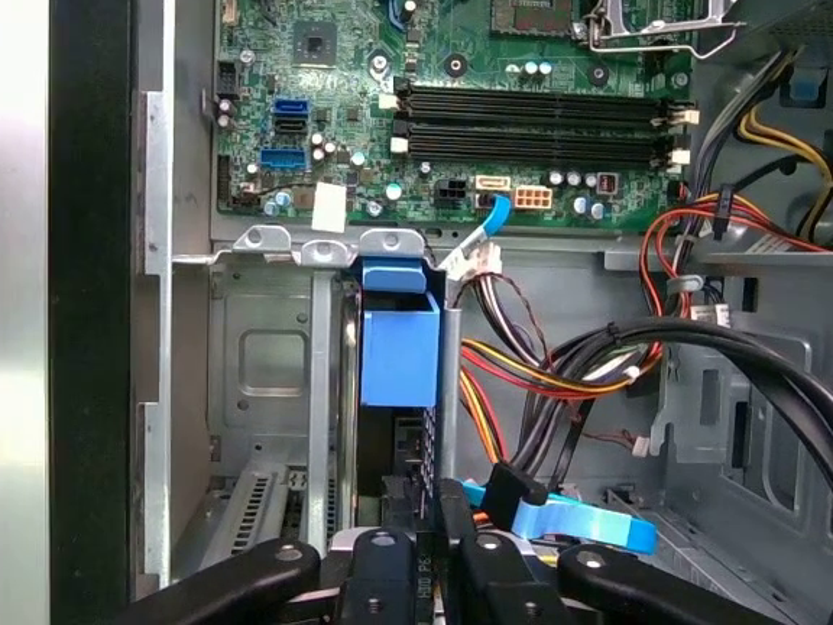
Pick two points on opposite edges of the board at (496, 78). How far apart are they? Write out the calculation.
True size: about 23.9 cm
Edge pixels: (235, 78), (689, 78)
Size in pixels = 689 - 235 = 454 px
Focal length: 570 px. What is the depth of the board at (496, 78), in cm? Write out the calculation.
Depth = focal length * true size / size in pixels = 570 * 23.9 / 454 = 30.0 cm
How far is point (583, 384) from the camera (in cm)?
24.9
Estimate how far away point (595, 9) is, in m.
0.295
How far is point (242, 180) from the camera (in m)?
0.294
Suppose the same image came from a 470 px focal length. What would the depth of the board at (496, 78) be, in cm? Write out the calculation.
Depth = focal length * true size / size in pixels = 470 * 23.9 / 454 = 24.7 cm
